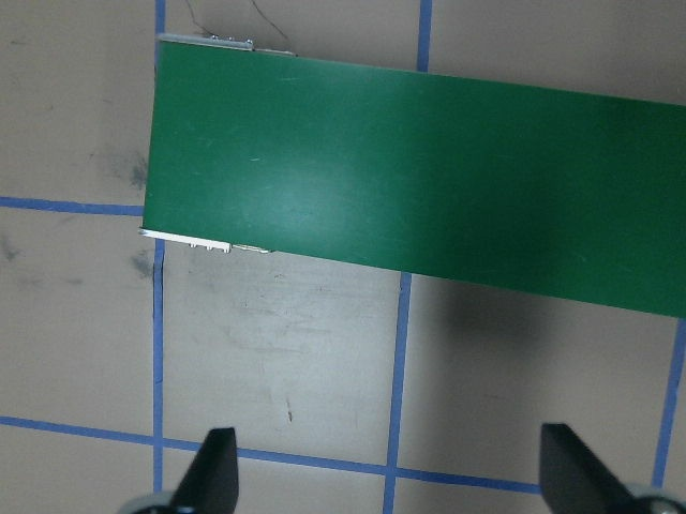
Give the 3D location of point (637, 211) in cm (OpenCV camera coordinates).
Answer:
(21.3, -3.3, 36.4)

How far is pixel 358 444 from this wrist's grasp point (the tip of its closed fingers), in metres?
0.350

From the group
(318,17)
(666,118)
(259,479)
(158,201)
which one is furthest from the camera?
(259,479)

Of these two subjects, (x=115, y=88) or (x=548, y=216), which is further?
(x=115, y=88)

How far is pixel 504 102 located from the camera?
14.43 inches

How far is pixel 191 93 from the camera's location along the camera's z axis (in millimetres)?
394

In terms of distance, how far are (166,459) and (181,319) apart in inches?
6.00

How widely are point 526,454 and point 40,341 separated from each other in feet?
1.652

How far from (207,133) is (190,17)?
14.1 cm

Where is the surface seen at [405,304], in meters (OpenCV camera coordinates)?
(0.054, 0.045, 0.463)

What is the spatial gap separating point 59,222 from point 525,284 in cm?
44.7

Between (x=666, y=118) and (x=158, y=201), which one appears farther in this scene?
(x=158, y=201)

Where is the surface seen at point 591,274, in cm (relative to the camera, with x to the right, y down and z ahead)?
(18.1, 1.4, 36.9)

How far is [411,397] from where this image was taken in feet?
1.553

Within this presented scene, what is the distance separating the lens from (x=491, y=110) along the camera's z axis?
1.208 ft

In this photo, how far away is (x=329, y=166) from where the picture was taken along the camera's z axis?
386 millimetres

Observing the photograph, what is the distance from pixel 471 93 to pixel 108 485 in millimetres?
530

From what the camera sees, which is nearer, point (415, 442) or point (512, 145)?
point (512, 145)

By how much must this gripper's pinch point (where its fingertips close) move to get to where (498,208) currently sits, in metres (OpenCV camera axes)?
(0.102, -0.095, 0.213)

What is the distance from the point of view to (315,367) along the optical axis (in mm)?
482

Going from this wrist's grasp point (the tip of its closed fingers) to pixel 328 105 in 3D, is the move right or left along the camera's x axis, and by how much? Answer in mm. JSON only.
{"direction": "left", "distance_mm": 27}

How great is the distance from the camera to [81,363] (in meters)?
0.515

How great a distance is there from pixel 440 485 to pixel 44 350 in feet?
1.404

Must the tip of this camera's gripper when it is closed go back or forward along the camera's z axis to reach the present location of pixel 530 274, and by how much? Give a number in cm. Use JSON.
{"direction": "forward", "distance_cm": 21.3}

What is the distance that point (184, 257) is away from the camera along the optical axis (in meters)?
0.487

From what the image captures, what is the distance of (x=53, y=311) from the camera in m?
0.513

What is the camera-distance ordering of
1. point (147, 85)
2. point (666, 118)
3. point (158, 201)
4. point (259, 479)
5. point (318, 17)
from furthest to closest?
1. point (259, 479)
2. point (147, 85)
3. point (318, 17)
4. point (158, 201)
5. point (666, 118)
